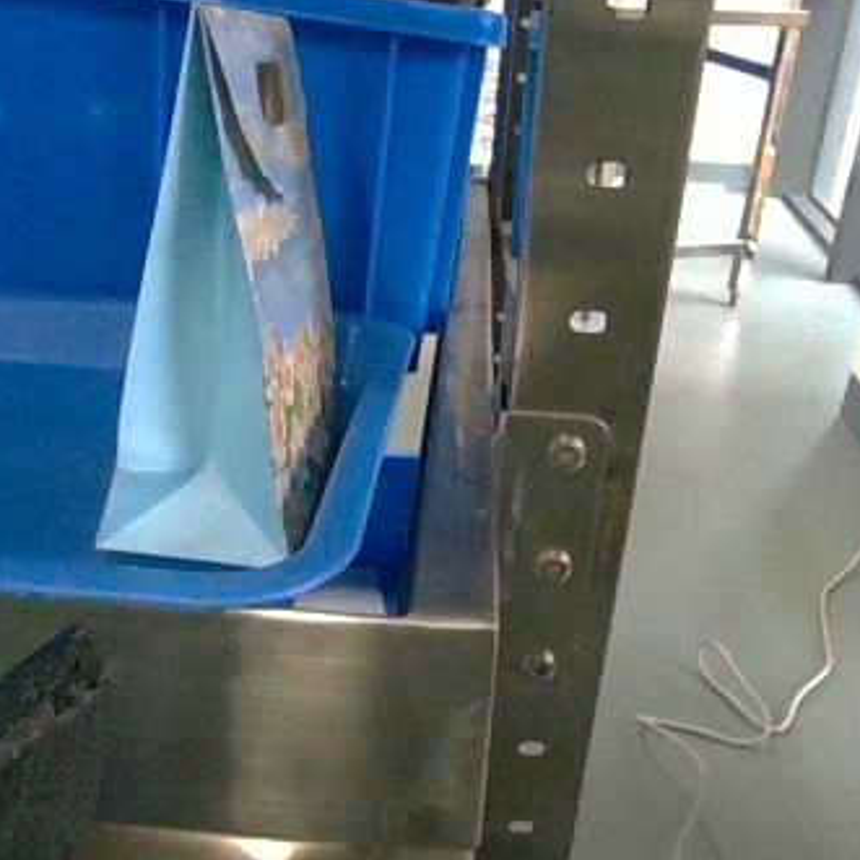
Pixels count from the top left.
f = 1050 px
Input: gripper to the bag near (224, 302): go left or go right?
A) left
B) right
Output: A
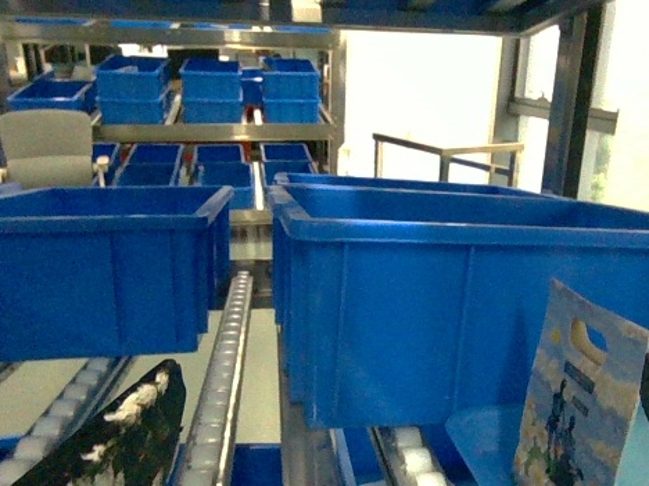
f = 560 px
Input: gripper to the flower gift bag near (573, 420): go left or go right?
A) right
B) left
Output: A
